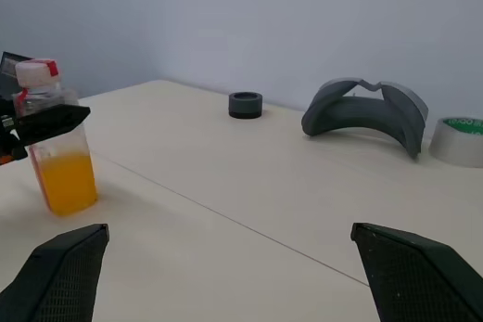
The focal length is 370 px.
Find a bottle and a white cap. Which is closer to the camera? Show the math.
Bottle: at (61, 159), depth: about 37.5 cm
White cap: at (34, 72), depth: about 32.7 cm
Depths: 32.7 < 37.5
Closer to the camera: white cap
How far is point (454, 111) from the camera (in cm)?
50.9
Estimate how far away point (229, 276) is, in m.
0.318
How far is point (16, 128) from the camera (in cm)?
33.0
